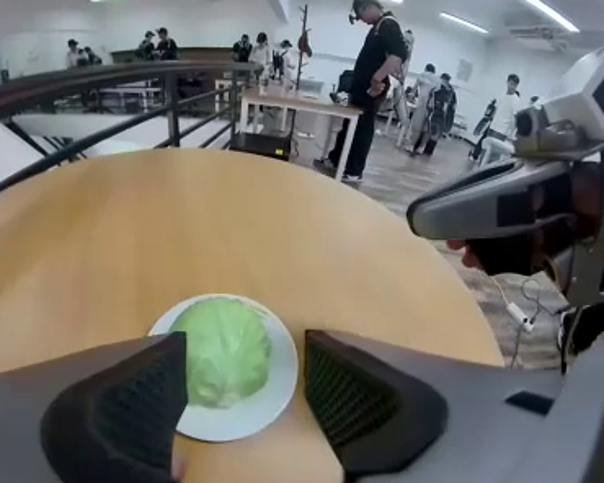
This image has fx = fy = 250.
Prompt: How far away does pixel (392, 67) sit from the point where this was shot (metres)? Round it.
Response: About 1.7 m.

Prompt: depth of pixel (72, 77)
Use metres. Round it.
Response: About 0.4 m.

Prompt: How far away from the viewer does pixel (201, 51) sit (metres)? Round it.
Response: About 4.5 m.

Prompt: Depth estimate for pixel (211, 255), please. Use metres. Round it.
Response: About 0.3 m.

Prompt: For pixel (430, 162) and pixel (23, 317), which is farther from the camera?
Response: Pixel (430, 162).

